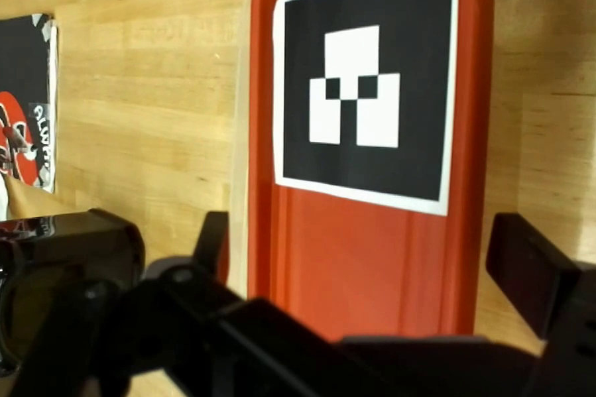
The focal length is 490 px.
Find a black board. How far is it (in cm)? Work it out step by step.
Position in the image: (16, 67)
Edges: (16, 18), (16, 177)
Apparent span = 177 − 18 = 159 px
Actual span ≈ 21.4 cm
Depth = focal length × actual span / apparent span = 490 × 21.4 / 159 = 65.9 cm
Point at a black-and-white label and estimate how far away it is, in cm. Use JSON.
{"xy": [364, 87], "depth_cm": 20.0}
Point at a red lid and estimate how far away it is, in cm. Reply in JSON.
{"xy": [361, 226], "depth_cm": 20.9}
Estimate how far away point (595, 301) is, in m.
0.105
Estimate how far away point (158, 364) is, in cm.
11.5
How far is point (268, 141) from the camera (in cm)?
24.6
